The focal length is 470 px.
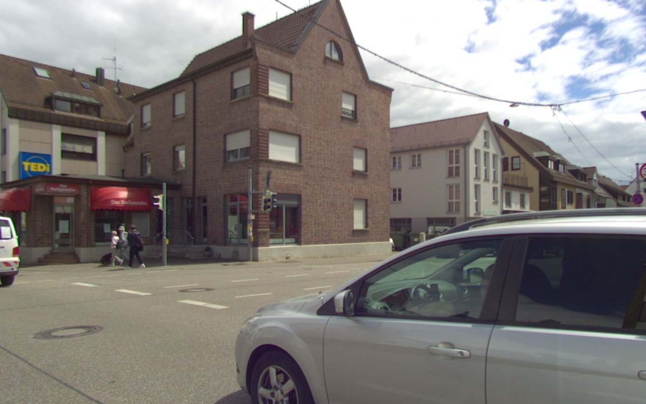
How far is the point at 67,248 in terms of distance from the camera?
83.3 ft

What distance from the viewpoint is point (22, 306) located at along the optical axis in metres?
9.29

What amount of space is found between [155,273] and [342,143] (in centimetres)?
1267

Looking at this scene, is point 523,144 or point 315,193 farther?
point 523,144

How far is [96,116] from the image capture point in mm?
39492

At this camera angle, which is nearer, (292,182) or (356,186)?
(292,182)

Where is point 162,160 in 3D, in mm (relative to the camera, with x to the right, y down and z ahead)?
(-9374, -2379, 27714)

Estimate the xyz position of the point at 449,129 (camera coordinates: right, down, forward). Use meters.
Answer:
(10.19, -5.70, 37.52)

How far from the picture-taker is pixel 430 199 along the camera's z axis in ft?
120

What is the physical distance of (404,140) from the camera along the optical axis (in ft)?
130

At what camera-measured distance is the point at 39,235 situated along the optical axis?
22.6 m

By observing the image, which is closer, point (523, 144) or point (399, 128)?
point (399, 128)

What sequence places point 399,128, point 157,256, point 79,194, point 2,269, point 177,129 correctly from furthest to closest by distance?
1. point 399,128
2. point 177,129
3. point 157,256
4. point 79,194
5. point 2,269

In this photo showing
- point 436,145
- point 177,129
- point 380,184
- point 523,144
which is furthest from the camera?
point 523,144

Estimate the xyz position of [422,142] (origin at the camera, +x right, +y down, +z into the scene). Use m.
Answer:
(8.12, -4.73, 37.96)

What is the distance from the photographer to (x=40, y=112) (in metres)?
35.7

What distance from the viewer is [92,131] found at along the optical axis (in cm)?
3823

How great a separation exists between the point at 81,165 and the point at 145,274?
24828 millimetres

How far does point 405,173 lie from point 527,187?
13317 mm

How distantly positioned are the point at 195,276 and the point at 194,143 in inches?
450

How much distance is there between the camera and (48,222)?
2287 cm

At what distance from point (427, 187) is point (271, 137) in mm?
18001

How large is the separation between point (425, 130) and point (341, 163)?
51.8 feet
